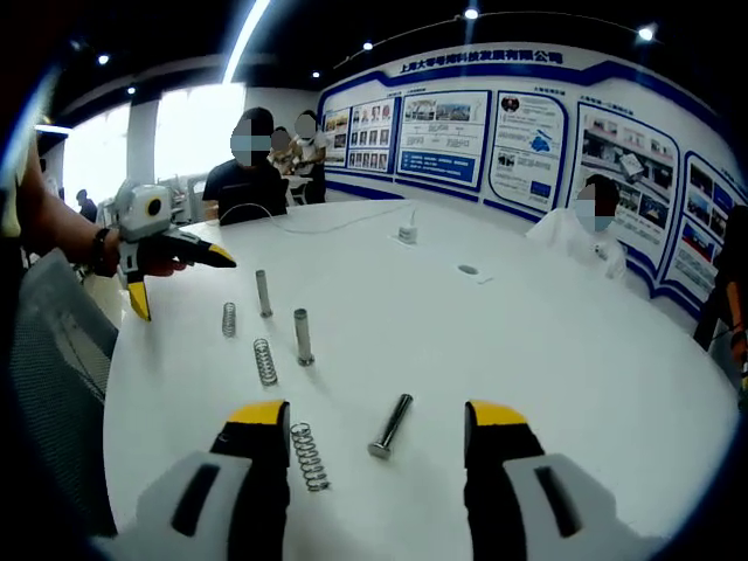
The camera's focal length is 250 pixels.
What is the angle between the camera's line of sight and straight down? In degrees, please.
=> 63
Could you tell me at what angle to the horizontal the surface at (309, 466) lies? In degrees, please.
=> 0
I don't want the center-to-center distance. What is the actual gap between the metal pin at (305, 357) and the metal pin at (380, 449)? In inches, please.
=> 3.5
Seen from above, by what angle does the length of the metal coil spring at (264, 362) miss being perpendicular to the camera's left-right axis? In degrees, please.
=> 32
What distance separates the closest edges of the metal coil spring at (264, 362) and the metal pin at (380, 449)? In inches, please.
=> 4.0
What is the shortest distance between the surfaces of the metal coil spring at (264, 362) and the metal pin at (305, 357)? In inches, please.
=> 0.9
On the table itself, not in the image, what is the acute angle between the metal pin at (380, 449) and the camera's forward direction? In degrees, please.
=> 27
